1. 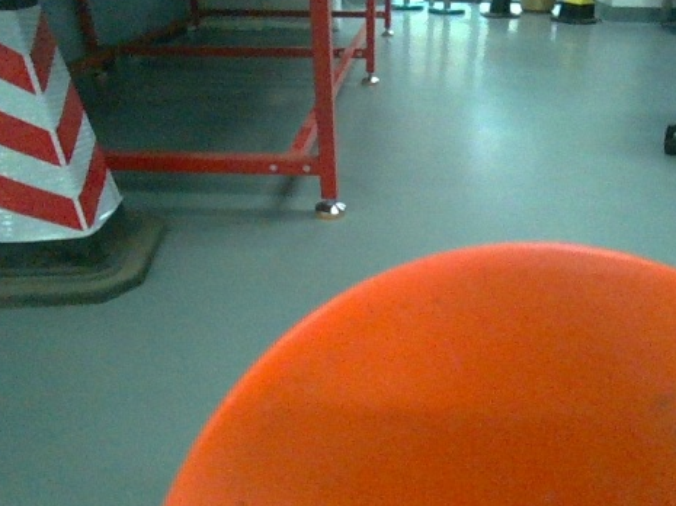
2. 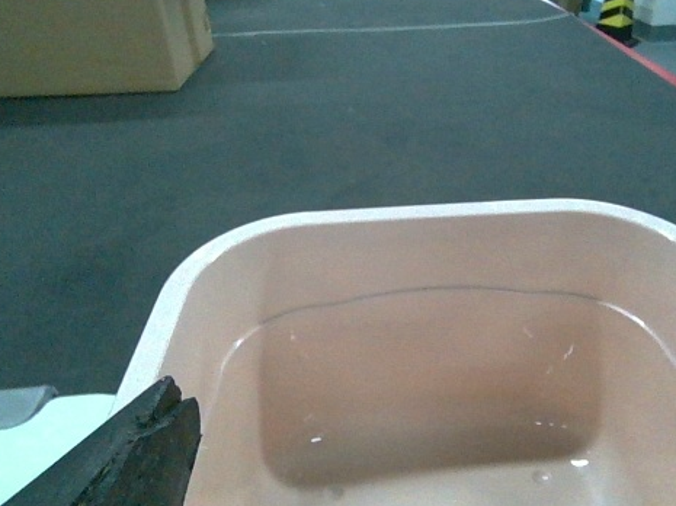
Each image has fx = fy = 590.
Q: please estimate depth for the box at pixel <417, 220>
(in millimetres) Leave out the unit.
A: 268
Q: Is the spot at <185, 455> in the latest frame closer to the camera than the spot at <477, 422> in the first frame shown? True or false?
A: false
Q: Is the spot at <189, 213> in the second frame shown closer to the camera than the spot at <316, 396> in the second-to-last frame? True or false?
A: false
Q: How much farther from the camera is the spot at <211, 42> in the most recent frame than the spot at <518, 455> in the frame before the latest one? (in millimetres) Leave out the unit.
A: 1049
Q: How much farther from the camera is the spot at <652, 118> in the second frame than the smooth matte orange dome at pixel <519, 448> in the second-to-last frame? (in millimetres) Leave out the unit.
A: 671
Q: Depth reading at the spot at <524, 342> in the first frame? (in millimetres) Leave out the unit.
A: 85
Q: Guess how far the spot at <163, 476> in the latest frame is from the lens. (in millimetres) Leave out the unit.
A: 90
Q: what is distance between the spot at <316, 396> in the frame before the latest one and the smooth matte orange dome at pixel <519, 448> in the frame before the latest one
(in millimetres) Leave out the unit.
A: 29
